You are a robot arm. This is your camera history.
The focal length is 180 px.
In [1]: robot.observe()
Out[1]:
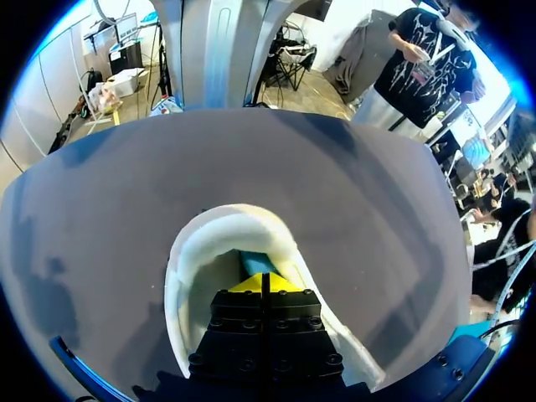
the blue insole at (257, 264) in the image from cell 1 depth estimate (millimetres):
126
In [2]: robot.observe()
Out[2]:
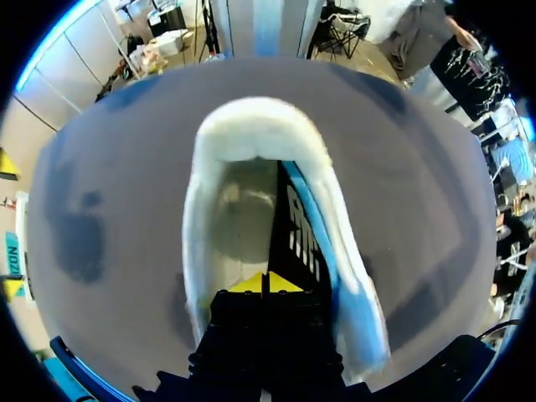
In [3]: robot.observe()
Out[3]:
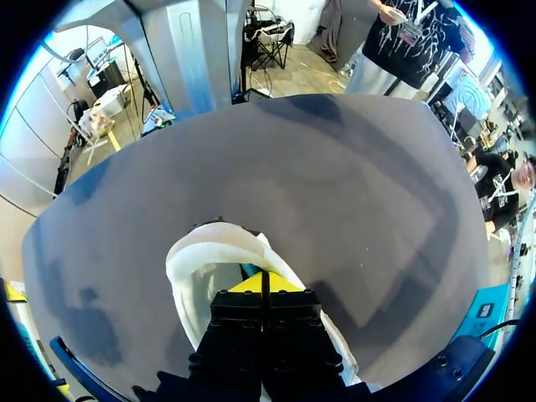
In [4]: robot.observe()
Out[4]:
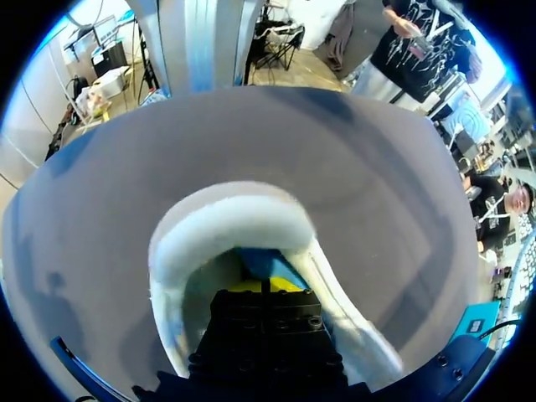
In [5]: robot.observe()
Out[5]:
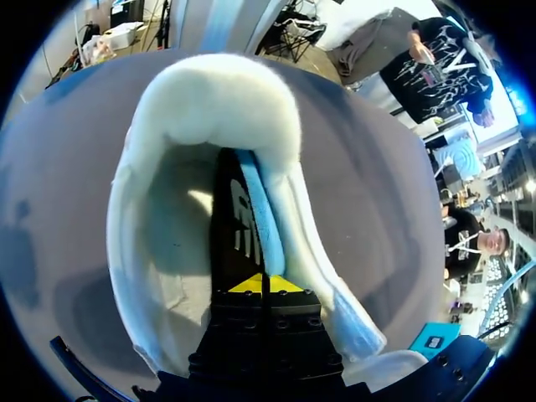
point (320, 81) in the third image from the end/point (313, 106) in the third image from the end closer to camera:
point (313, 106) in the third image from the end
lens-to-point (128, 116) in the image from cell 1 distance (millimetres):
1123
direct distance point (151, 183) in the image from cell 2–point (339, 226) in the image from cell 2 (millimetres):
190
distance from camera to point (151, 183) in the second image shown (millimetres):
169
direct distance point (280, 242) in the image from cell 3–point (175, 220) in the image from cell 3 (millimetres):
127
